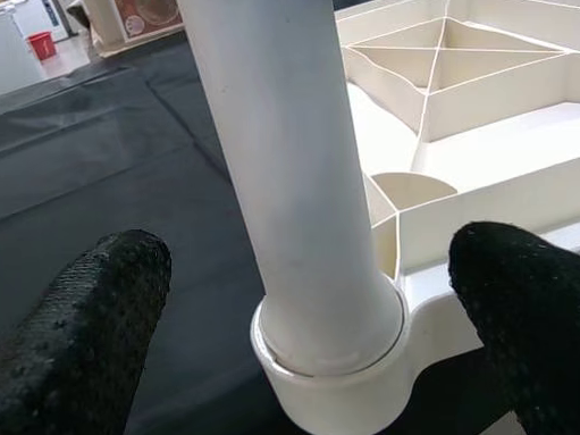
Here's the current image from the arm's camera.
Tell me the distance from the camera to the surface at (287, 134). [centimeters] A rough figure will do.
about 10 cm
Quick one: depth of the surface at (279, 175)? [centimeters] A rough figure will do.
about 11 cm
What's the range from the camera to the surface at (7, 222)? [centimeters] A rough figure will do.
about 37 cm
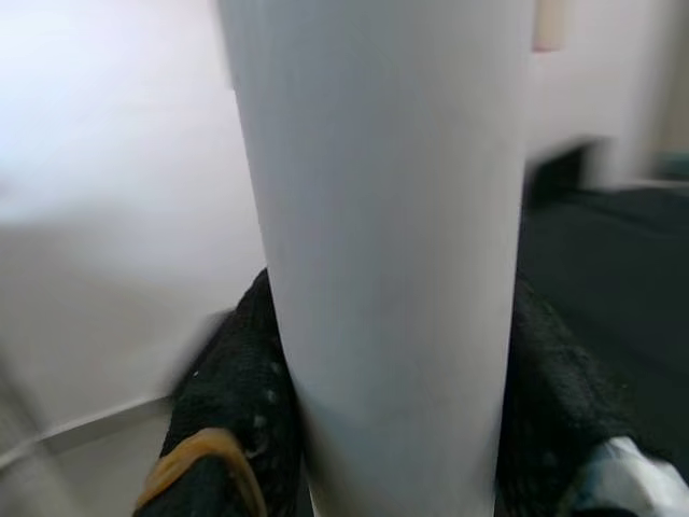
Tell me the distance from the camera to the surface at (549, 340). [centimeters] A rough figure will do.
about 6 cm
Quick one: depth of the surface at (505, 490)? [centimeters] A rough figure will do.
about 6 cm
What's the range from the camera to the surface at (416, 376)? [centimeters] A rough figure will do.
about 5 cm
